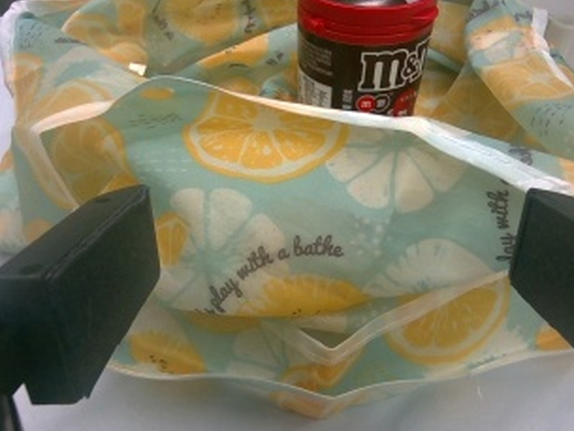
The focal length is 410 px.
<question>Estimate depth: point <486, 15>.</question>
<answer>Estimated at 0.203 meters.</answer>
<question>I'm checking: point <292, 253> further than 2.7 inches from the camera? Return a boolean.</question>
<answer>true</answer>
